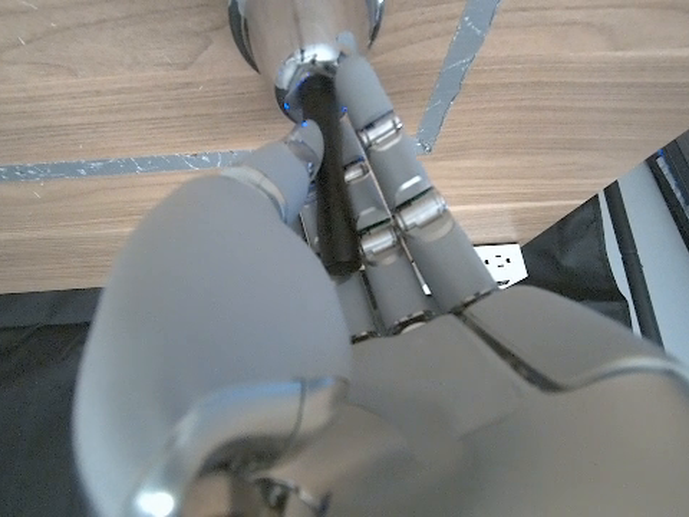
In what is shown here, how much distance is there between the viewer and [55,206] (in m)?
0.272

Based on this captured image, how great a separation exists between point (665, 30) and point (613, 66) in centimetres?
2.4

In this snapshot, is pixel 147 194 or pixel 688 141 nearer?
pixel 147 194

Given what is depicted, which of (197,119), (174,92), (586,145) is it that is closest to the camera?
(174,92)

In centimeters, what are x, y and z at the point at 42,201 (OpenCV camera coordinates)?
(-27.3, -4.7, 26.6)

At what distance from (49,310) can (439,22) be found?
0.608 meters

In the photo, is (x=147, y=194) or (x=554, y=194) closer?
(x=147, y=194)

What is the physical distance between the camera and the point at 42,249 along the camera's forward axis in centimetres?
34.0

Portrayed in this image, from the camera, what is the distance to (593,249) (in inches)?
21.36

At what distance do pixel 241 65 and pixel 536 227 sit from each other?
406 mm

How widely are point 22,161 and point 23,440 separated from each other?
1.293 ft

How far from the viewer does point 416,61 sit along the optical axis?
0.196m

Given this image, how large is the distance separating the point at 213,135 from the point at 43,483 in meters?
0.487

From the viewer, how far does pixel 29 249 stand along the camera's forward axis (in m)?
0.337

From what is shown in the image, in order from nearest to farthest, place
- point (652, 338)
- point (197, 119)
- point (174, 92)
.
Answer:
point (174, 92) → point (197, 119) → point (652, 338)

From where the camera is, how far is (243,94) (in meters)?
0.199

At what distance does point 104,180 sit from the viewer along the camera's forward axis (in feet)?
0.823

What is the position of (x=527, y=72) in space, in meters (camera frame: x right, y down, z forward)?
(0.114, -0.108, 0.216)

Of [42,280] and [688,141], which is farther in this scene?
[688,141]

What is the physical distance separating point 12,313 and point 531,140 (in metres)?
0.704

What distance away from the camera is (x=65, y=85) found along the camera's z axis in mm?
175

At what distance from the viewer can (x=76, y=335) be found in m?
0.447

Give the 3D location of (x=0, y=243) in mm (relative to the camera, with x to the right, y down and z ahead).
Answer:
(-377, -15, 318)
